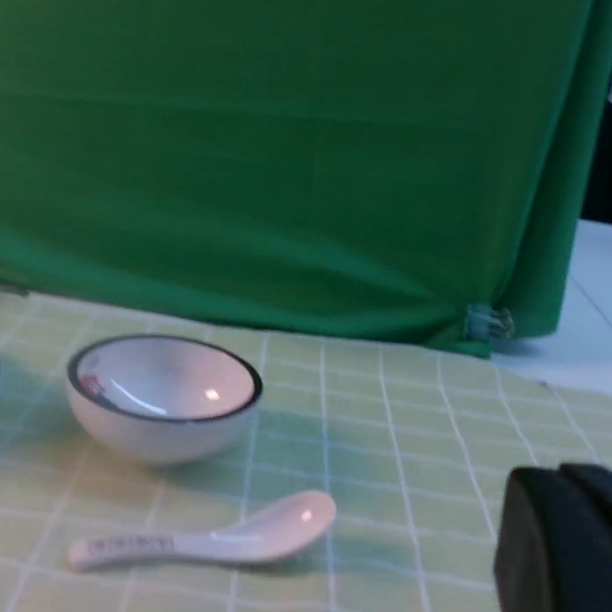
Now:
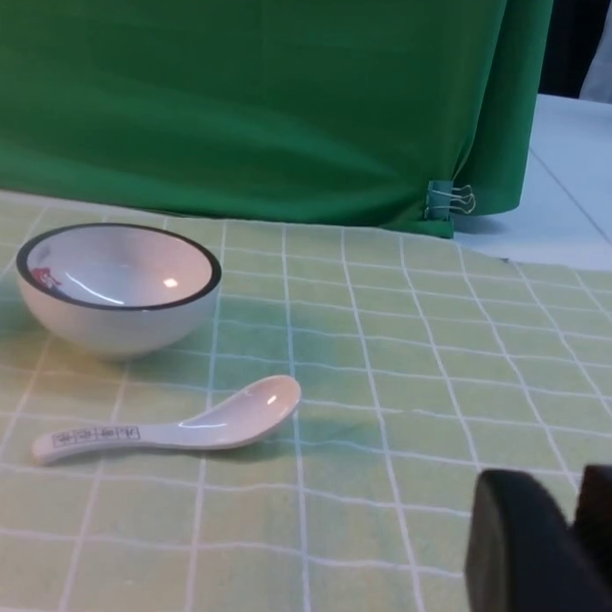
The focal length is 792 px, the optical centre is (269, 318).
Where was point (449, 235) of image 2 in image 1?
[487, 356]
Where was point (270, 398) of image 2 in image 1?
[305, 514]
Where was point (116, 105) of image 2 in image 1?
[168, 221]
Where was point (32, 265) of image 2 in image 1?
[81, 373]
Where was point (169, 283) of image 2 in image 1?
[211, 394]
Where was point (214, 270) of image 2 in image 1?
[256, 386]
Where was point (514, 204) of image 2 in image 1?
[552, 328]
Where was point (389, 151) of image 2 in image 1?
[427, 271]
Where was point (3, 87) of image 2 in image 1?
[64, 201]
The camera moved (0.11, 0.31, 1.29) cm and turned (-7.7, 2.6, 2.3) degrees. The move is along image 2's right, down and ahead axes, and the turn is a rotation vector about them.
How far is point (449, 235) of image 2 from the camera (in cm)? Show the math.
Match in image 1: (487, 356)
Lens distortion: small
Corrected for the turn = (487, 356) rotated by (7.7, -2.6, -2.3) degrees = (449, 242)
Disparity in y = 242 - 235 = 7 px, too small to triangulate
Depth ≈ 63.4 cm
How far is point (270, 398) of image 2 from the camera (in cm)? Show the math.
Match in image 1: (305, 514)
Lens distortion: small
Corrected for the turn = (305, 514) rotated by (7.7, -2.6, -2.3) degrees = (274, 403)
Disparity in y = 403 - 398 = 5 px, too small to triangulate
Depth ≈ 37.1 cm
